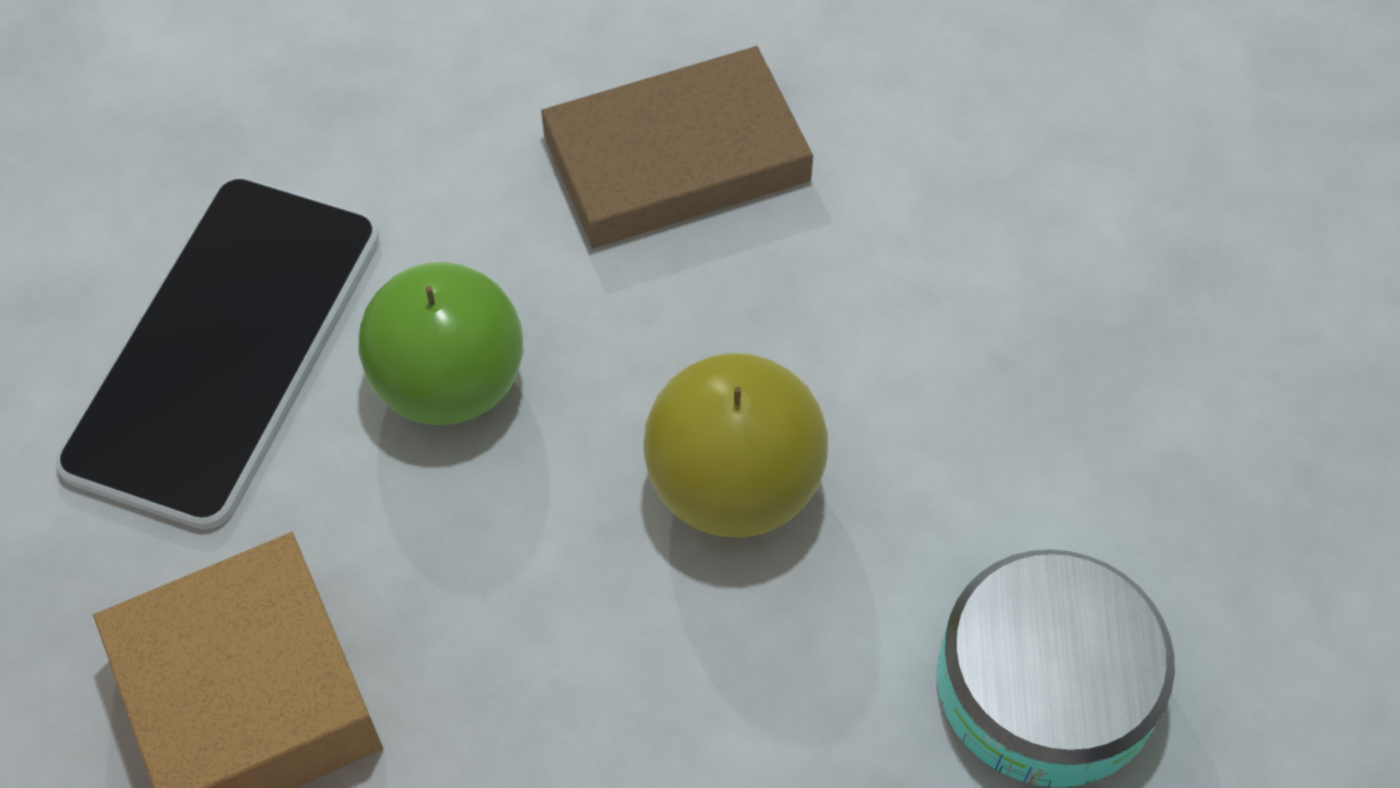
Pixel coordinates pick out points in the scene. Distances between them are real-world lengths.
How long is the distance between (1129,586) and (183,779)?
35.2 centimetres

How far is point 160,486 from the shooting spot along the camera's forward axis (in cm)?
76.0

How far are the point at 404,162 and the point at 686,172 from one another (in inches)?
5.14

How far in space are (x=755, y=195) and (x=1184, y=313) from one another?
7.60 inches

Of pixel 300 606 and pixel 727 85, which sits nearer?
pixel 300 606

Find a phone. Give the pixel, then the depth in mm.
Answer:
[219, 353], 791 mm

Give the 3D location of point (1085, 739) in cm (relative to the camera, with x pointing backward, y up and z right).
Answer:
(-67.9, -12.4, 13.9)

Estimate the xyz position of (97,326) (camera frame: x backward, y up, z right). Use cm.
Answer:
(-80.7, 2.9, -25.7)

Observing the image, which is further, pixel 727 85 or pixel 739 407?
pixel 727 85

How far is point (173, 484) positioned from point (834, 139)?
0.327 meters

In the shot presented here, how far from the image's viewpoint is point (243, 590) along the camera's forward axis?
706mm

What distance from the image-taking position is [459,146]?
0.855m

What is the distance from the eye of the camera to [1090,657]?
2.279 ft

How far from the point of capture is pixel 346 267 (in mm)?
813

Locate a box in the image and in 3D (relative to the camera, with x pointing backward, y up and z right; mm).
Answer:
(676, 146), at (-830, 109, -10)

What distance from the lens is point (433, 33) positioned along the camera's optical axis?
888 mm

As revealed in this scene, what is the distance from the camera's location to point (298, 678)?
68.9 cm

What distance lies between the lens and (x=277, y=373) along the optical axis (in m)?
0.786
